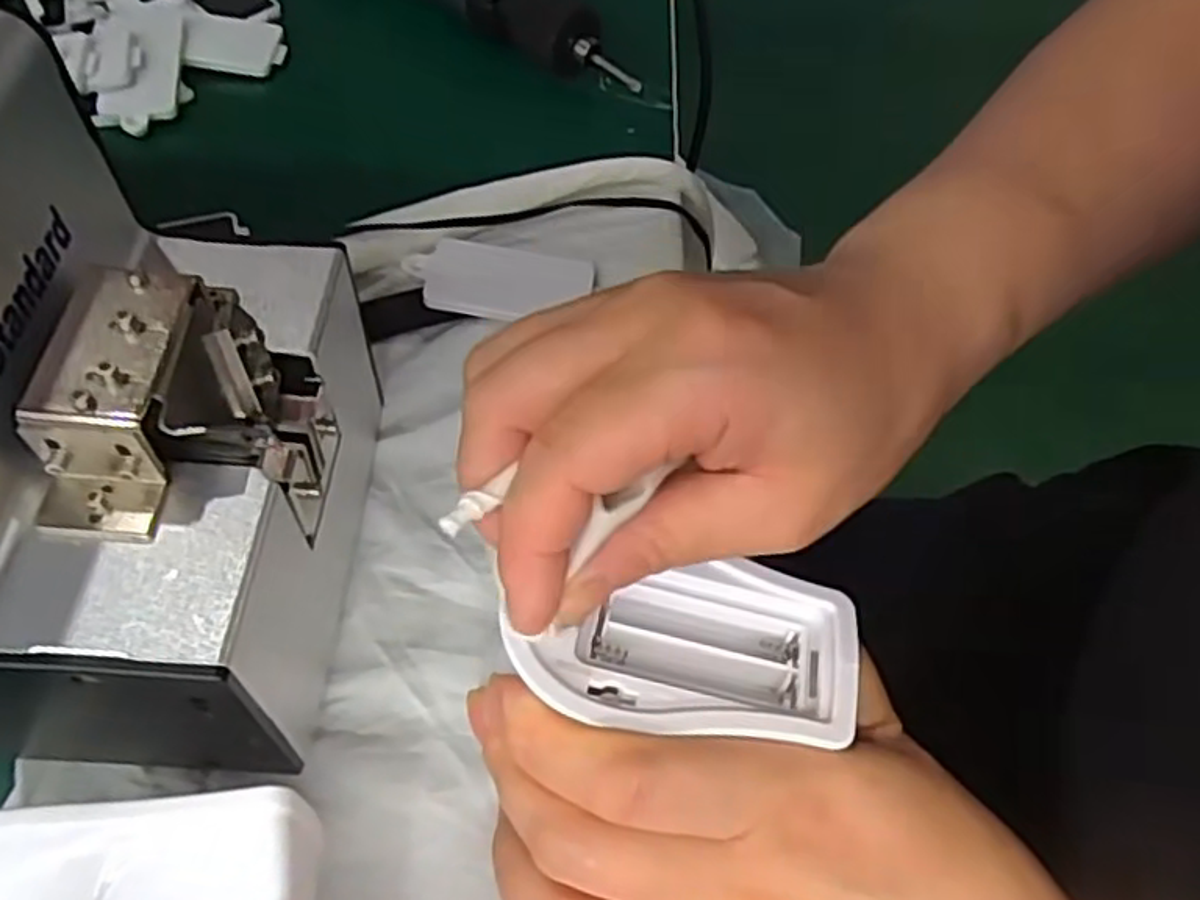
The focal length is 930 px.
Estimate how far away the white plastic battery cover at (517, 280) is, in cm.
34.4
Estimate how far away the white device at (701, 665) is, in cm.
23.6
